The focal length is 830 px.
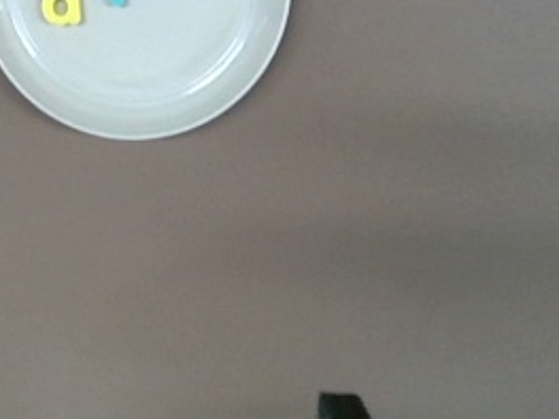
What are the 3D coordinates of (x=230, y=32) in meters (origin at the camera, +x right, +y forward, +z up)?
(-0.032, 0.532, 0.115)

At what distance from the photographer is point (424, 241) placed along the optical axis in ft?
2.009

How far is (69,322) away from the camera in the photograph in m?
0.596

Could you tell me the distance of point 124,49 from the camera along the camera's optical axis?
0.527 m

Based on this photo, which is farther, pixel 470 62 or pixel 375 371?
pixel 375 371

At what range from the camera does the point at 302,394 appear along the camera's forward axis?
643 mm

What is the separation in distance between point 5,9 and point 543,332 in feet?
1.470

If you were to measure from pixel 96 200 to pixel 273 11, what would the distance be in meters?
0.178

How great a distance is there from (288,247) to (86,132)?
0.540 ft

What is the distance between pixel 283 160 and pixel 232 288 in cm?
10.1

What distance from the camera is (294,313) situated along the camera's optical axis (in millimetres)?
618

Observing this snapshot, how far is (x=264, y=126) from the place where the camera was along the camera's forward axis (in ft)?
1.851

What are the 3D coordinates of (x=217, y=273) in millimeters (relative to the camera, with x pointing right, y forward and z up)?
(-45, 599, -45)

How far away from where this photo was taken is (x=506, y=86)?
1.904 ft

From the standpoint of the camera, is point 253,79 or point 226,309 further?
point 226,309

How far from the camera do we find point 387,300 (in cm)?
62.5

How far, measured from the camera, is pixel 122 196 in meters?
0.568

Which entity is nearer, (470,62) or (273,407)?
(470,62)

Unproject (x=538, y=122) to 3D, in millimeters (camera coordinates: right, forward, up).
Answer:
(174, 593, 61)

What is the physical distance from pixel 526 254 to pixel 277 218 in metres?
0.180

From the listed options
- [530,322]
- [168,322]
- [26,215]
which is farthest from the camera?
[530,322]

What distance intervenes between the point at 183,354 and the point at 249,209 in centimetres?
12.2

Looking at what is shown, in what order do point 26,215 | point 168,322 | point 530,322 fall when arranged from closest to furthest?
point 26,215, point 168,322, point 530,322
